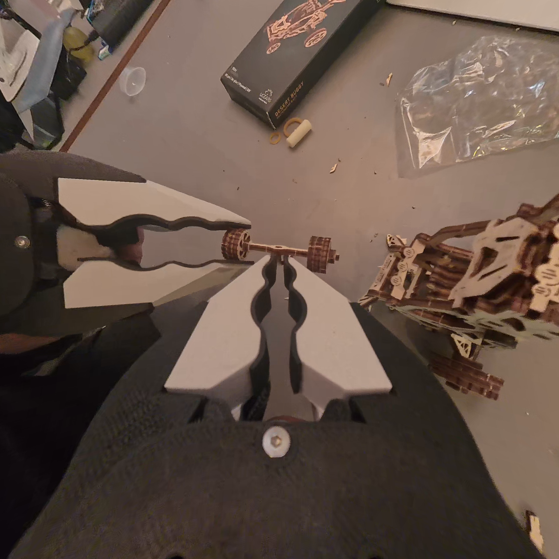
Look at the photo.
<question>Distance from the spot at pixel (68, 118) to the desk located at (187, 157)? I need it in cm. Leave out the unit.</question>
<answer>35.5</answer>
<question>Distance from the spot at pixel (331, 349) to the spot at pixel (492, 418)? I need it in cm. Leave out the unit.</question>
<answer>13.5</answer>
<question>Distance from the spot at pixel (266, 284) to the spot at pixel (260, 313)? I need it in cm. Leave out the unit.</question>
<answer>1.3</answer>
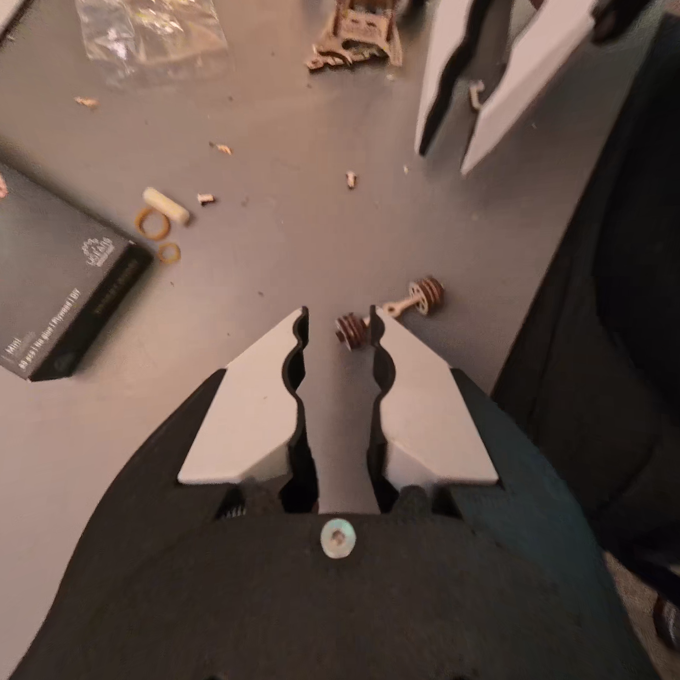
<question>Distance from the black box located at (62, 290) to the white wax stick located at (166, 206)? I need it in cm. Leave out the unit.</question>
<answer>7.4</answer>
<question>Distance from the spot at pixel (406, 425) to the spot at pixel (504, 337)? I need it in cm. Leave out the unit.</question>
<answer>15.9</answer>
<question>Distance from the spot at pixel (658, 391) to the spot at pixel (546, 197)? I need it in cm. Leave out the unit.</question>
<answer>14.9</answer>
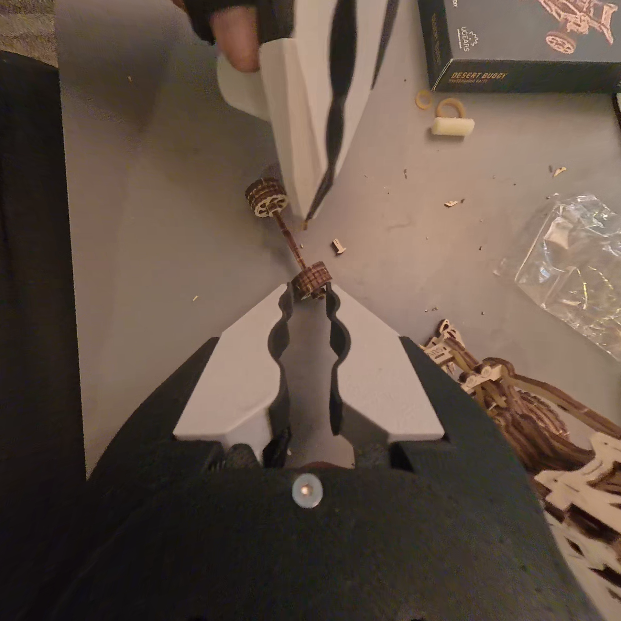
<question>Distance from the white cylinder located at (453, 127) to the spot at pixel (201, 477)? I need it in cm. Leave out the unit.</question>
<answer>23.2</answer>
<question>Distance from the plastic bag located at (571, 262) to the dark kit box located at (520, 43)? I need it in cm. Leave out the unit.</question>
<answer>14.5</answer>
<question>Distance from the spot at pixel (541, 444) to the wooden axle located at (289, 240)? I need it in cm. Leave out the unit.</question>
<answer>14.5</answer>
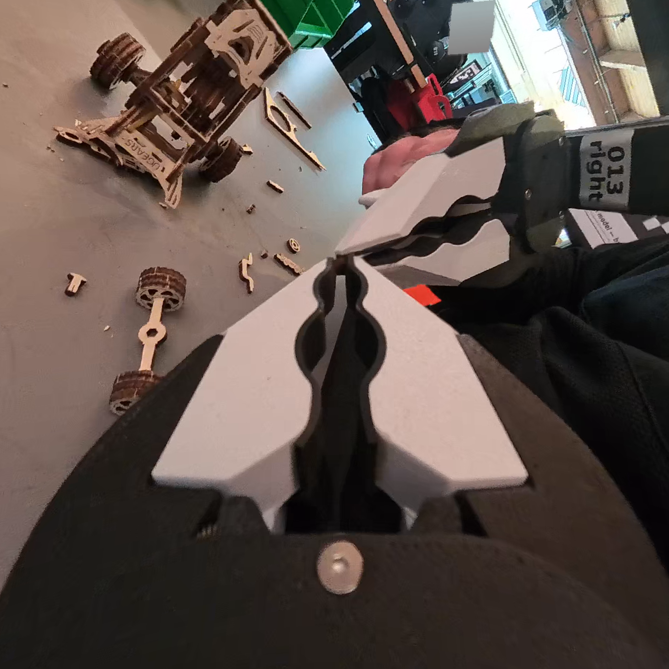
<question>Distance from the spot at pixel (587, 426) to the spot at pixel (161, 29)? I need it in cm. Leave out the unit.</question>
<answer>42.2</answer>
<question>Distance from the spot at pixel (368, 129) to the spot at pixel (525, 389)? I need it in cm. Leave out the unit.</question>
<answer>78.2</answer>
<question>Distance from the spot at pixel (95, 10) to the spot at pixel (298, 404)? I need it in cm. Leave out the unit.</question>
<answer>31.5</answer>
